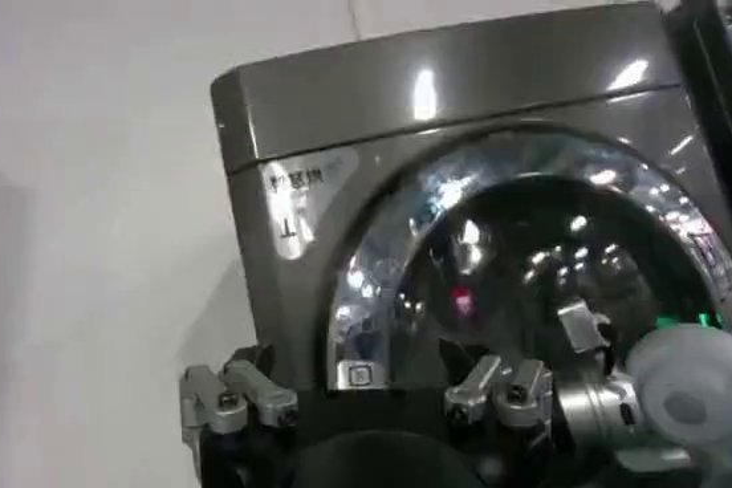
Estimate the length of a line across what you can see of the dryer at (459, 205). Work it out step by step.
True size ≈ 65.9 cm
Opposite edges: (237, 235), (714, 171)
Size in the image = √((714 − 237)² + (235 − 171)²) = 481 px
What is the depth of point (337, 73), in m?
0.562
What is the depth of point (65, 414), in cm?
102.8
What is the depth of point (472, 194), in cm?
53.3
